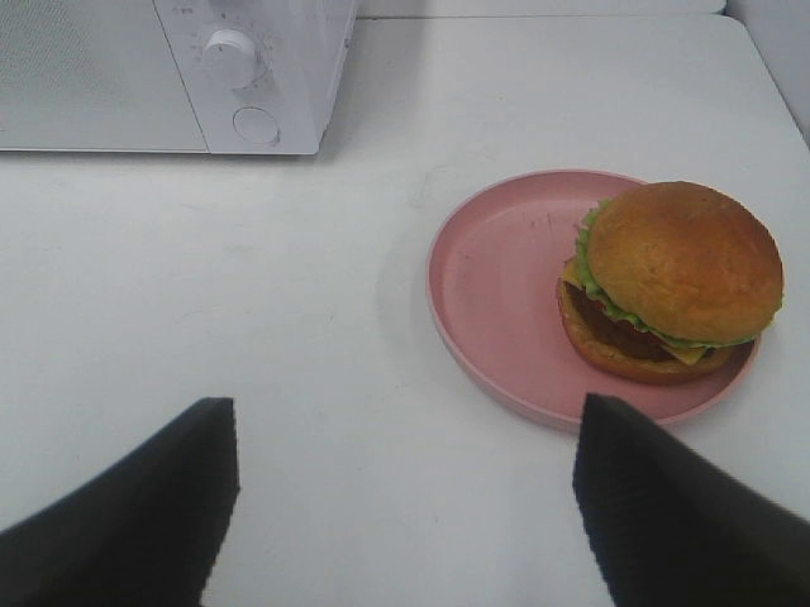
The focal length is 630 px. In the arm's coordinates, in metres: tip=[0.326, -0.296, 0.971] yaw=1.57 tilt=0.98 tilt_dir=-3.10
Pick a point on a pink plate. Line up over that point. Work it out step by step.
Pink plate: pixel (499, 252)
Spot straight below the gripper: below the image
Error right in the image ≈ 0.061 m
Error up in the image ≈ 0.236 m
Image right, in the arm's axes = (cos(yaw), sin(yaw)) = (cos(1.57), sin(1.57)) = (0.001, 1.000)
Image up, in the arm's axes = (-sin(yaw), cos(yaw)) = (-1.000, 0.001)
Move = error right × image right + error up × image up = 0.061 × (0.001, 1.000) + 0.236 × (-1.000, 0.001) = (-0.236, 0.061) m
Target = tip + move = (0.326, -0.296) + (-0.236, 0.061) = (0.090, -0.235) m
Distance to move = √((-0.236)² + 0.061²) = 0.244 m
Lined up already (within 0.02 m)? 0.244 ≥ 0.02, so no
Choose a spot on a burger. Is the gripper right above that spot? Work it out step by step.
Burger: pixel (671, 283)
Spot straight below the gripper: below the image
Error right in the image ≈ 0.131 m
Error up in the image ≈ 0.139 m
Image right, in the arm's axes = (cos(yaw), sin(yaw)) = (cos(1.57), sin(1.57)) = (0.001, 1.000)
Image up, in the arm's axes = (-sin(yaw), cos(yaw)) = (-1.000, 0.001)
Move = error right × image right + error up × image up = 0.131 × (0.001, 1.000) + 0.139 × (-1.000, 0.001) = (-0.139, 0.131) m
Target = tip + move = (0.326, -0.296) + (-0.139, 0.131) = (0.187, -0.165) m
Distance to move = √((-0.139)² + 0.131²) = 0.191 m
Lined up (within 0.02 m)? 0.191 ≥ 0.02, so no
